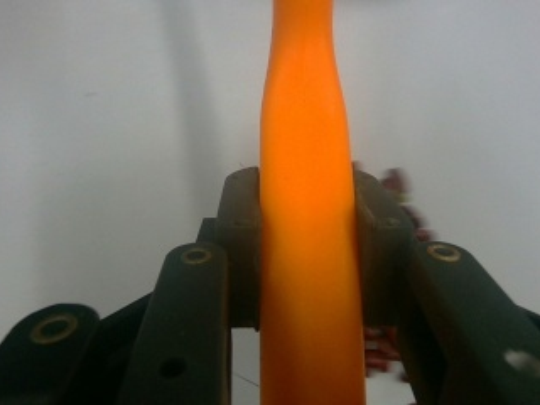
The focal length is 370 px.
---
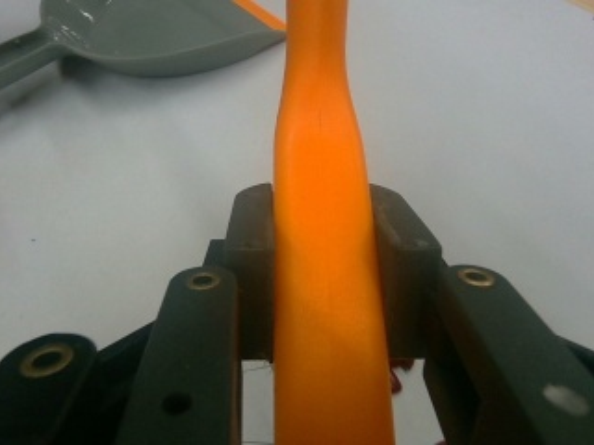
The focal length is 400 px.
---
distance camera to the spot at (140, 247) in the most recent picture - 22.3 centimetres
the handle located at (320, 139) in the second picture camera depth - 7.8 centimetres
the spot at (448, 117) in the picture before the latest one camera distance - 21.1 centimetres
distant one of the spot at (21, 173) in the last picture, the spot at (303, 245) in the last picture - the spot at (21, 173) in the last picture
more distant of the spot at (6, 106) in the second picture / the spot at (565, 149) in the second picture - the spot at (6, 106) in the second picture
